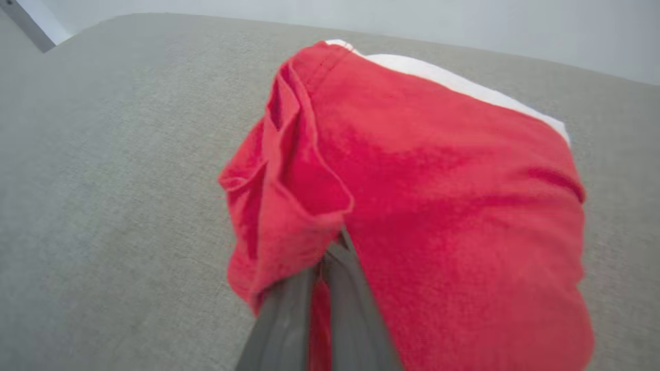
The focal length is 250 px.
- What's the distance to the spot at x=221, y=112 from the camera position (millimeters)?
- approximately 210 mm
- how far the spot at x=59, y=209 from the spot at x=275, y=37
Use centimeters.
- approximately 26.1 cm
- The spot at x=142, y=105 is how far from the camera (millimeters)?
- approximately 227 mm
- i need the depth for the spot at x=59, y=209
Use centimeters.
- approximately 17.8 cm
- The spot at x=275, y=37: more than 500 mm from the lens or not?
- no
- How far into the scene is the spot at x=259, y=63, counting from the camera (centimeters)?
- approximately 24.9 cm
